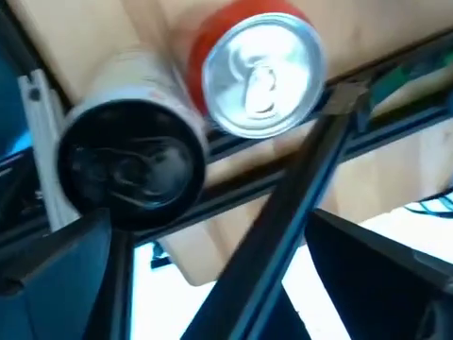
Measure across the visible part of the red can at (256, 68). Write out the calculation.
True size ≈ 6.2 cm
Opposite edges: (186, 68), (325, 68)
Size in pixels = 325 - 186 = 139 px
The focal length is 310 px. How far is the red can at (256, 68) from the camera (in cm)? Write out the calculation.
Depth = focal length × true size / size in pixels = 310 × 6.2 / 139 = 13.8 cm
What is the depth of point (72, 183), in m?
0.113
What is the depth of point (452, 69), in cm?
26.5
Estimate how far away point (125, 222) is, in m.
0.121
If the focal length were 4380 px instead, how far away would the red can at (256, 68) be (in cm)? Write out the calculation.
Depth = focal length × true size / size in pixels = 4380 × 6.2 / 139 = 195.4 cm
